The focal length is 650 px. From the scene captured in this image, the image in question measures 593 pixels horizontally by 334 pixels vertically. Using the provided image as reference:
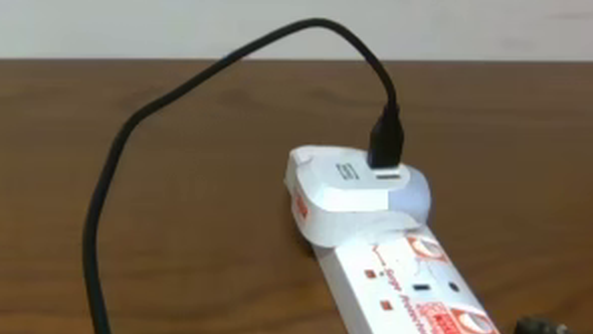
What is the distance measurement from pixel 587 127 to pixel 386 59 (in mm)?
180

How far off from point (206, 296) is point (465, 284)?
0.433 ft

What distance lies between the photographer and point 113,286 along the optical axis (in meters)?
0.34

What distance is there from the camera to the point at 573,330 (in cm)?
37.4

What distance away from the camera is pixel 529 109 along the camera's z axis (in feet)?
1.98

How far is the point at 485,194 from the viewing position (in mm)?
477

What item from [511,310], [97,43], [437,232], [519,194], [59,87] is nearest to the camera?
[511,310]

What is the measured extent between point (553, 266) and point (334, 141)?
0.17 metres

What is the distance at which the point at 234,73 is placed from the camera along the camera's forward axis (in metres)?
0.59

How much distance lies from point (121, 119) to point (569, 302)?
319 millimetres

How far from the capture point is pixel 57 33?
565 mm

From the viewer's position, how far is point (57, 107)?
0.50 meters

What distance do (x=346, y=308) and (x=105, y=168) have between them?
7.49 inches

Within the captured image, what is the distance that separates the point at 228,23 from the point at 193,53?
43mm

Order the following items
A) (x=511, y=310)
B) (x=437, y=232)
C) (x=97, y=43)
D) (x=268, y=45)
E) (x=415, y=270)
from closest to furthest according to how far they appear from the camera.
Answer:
(x=415, y=270), (x=511, y=310), (x=437, y=232), (x=97, y=43), (x=268, y=45)

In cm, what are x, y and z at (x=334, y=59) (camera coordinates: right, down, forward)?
(3.3, -10.4, 64.8)

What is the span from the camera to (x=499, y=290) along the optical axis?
0.39 meters

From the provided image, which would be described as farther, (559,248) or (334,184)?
(559,248)

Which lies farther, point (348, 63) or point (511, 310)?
point (348, 63)

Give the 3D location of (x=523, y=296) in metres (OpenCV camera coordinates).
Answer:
(0.120, 0.071, 0.391)

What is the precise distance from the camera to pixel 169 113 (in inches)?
20.27

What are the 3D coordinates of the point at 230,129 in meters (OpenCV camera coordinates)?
(-0.052, -0.029, 0.504)
